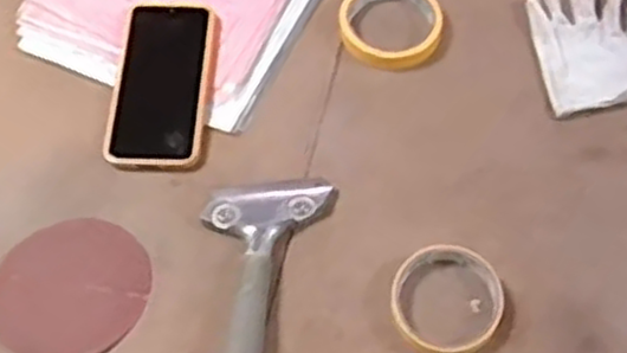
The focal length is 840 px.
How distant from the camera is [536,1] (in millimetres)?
783

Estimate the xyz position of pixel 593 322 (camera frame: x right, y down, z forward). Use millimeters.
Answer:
(222, 117, 654)

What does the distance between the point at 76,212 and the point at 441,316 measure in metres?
0.31

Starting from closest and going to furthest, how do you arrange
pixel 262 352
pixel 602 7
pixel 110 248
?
pixel 262 352 < pixel 110 248 < pixel 602 7

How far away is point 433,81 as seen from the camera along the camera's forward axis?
0.76 metres

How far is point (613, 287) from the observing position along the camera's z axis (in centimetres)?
66.5

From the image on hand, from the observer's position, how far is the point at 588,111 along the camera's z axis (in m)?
0.74

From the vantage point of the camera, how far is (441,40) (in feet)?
2.53

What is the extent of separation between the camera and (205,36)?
78.5 centimetres

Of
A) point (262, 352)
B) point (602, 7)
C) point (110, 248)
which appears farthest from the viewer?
point (602, 7)

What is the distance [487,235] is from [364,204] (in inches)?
4.20

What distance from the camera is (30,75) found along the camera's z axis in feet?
2.57

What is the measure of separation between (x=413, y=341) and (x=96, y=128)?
1.079 feet

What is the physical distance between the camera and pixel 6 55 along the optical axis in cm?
79.5

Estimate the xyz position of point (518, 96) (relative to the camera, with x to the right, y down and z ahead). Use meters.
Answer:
(0.186, -0.072, 0.748)

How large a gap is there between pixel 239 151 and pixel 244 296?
143 millimetres

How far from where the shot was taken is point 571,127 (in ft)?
2.40

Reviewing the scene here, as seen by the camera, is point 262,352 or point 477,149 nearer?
point 262,352

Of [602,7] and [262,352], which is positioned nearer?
[262,352]

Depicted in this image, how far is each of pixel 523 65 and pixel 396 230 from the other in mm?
202

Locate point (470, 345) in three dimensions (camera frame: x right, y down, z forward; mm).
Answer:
(120, 129, 640)
